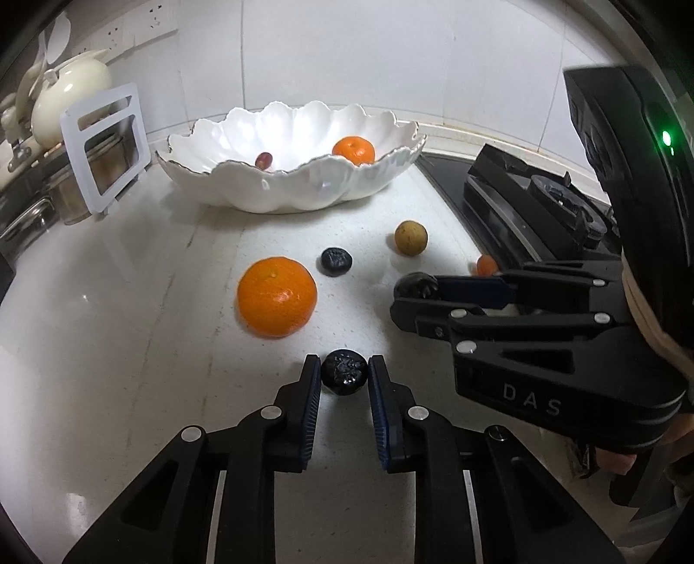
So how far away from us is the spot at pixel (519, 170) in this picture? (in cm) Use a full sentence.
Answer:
The range from the camera to the spot at pixel (519, 170) is 26.2 cm.
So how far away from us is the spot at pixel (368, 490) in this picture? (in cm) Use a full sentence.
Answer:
The range from the camera to the spot at pixel (368, 490) is 9.9 cm.
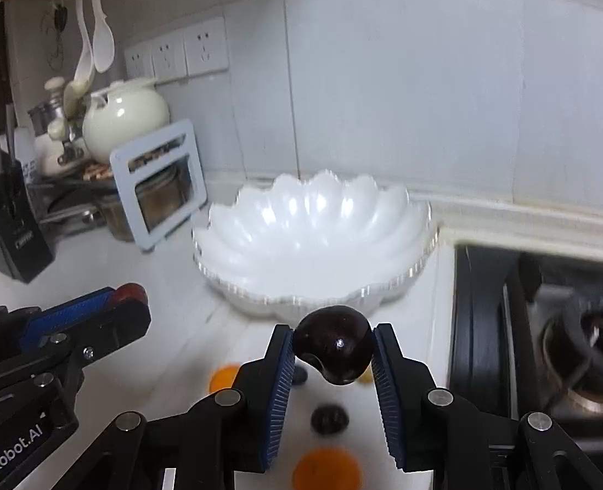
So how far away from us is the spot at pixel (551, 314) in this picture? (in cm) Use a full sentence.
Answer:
The range from the camera to the spot at pixel (551, 314) is 28.7 cm.
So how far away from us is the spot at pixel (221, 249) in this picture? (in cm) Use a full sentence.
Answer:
The range from the camera to the spot at pixel (221, 249) is 41.1 cm.
